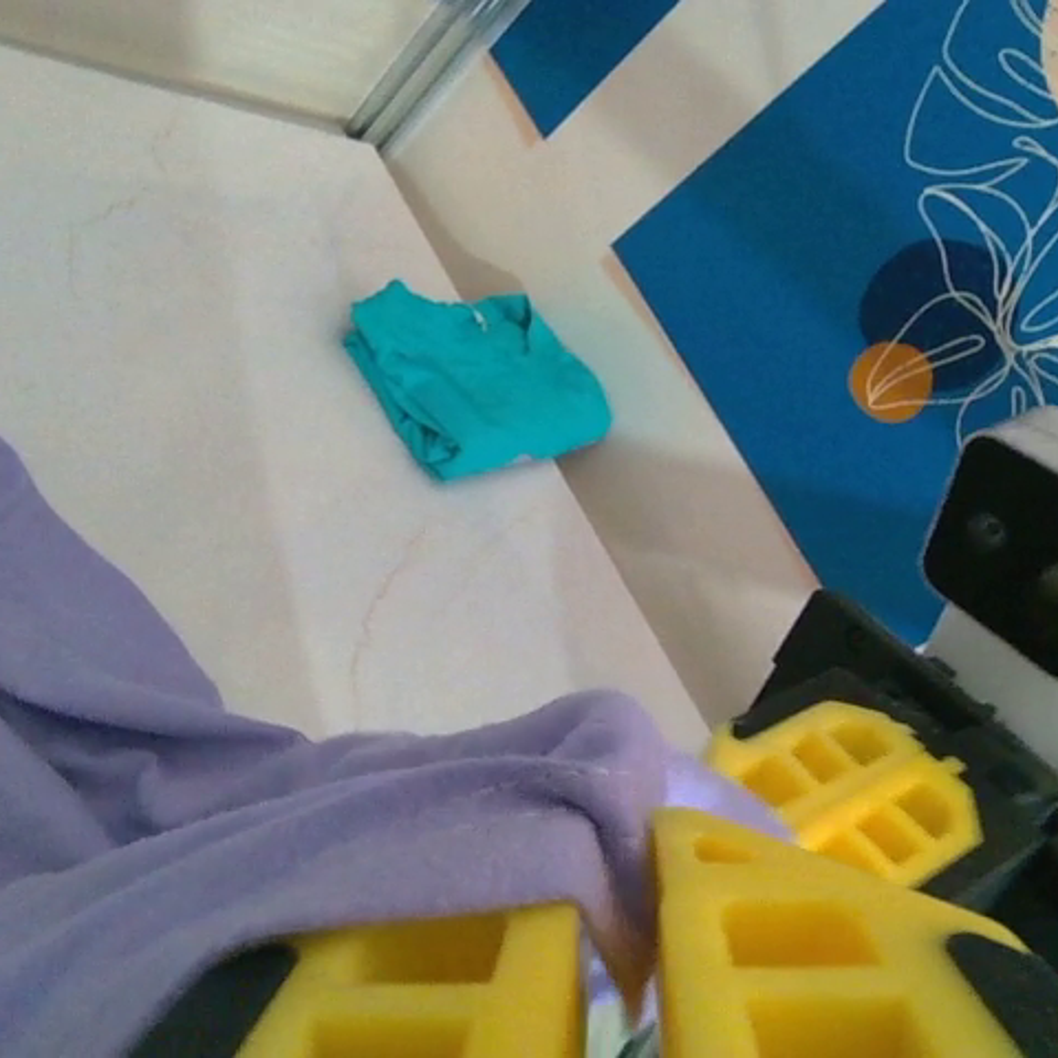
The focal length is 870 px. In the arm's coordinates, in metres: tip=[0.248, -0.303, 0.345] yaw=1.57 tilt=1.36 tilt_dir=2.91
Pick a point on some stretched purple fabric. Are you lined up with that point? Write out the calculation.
Stretched purple fabric: at (80, 739)
Where the gripper would land if lowered straight down: left of the image
Gap right in the image ~ -0.004 m
Gap up in the image ~ 0.139 m
Image right, in the arm's axes = (cos(yaw), sin(yaw)) = (cos(1.57), sin(1.57)) = (0.001, 1.000)
Image up, in the arm's axes = (-sin(yaw), cos(yaw)) = (-1.000, 0.001)
Move = gap right * image right + gap up * image up = -0.004 * (0.001, 1.000) + 0.139 * (-1.000, 0.001) = (-0.139, -0.004) m
New position = tip + move = (0.248, -0.303) + (-0.139, -0.004) = (0.109, -0.307) m
Length of the move = sqrt((-0.139)**2 + (-0.004)**2) = 0.139 m
Lined up (within 0.02 m)? 0.139 >= 0.02, so no
